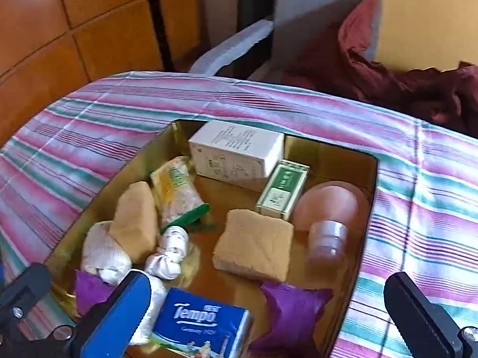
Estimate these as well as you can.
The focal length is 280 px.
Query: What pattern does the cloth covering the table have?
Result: Multicoloured stripes
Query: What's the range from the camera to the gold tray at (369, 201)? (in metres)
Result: 0.253 metres
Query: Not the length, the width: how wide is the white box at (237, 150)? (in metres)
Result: 0.070 metres
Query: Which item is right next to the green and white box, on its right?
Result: The translucent pinkish bottle
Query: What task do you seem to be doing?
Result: I seem to be reaching over a container of mixed items, perhaps to pick one of them up.
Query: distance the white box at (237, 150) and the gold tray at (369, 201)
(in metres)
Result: 0.144 metres
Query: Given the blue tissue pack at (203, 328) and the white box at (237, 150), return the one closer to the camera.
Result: the blue tissue pack
